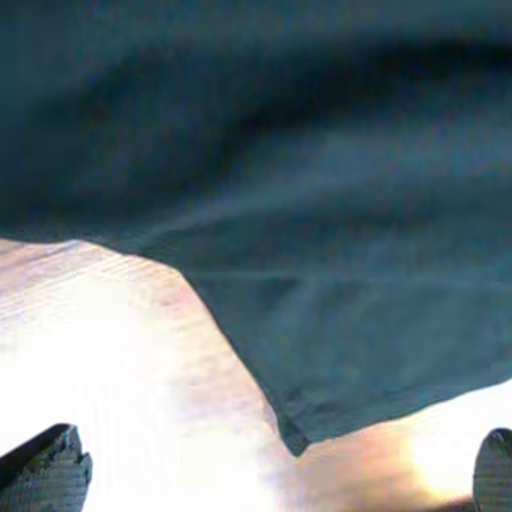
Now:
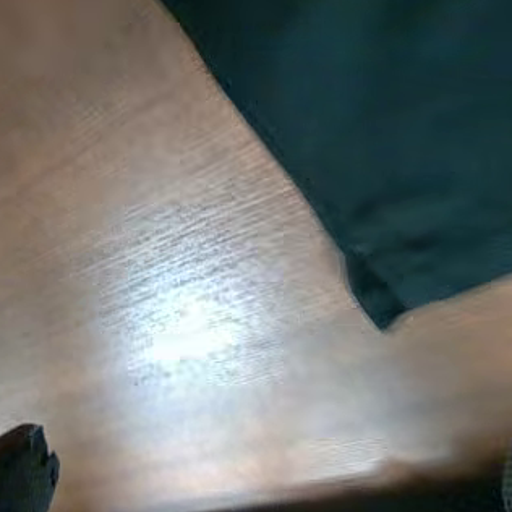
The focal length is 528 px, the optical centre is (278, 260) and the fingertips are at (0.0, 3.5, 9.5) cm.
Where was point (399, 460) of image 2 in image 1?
out of view
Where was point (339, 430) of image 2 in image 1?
out of view
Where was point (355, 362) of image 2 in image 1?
[270, 473]
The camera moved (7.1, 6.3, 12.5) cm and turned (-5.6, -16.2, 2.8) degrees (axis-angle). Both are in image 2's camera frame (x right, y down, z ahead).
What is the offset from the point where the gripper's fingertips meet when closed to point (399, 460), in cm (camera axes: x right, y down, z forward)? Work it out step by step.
Match in image 1: out of view, so can't triangulate
Estimated depth ≈ 28.2 cm
Right of the camera = (x − centre x) × depth ÷ focal length = (399 − 278) × 28.2 ÷ 528 = 6.5 cm
Down from the camera = (y − centre y) × depth ÷ focal length = (460 − 260) × 28.2 ÷ 528 = 10.7 cm
Offset = (right, down, depth) − fingertips = (6.5, 10.7, 28.2) − (0.0, 3.5, 9.5) = (6.5, 7.2, 18.7) cm
Would the fingertips close on that exact spot? no
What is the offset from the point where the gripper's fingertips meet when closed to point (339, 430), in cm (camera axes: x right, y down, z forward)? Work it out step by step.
Match in image 1: out of view, so can't triangulate
Estimated depth ≈ 27.4 cm
Right of the camera = (x − centre x) × depth ÷ focal length = (339 − 278) × 27.4 ÷ 528 = 3.2 cm
Down from the camera = (y − centre y) × depth ÷ focal length = (430 − 260) × 27.4 ÷ 528 = 8.8 cm
Offset = (right, down, depth) − fingertips = (3.2, 8.8, 27.4) − (0.0, 3.5, 9.5) = (3.2, 5.3, 17.9) cm
Would the fingertips close on that exact spot? no
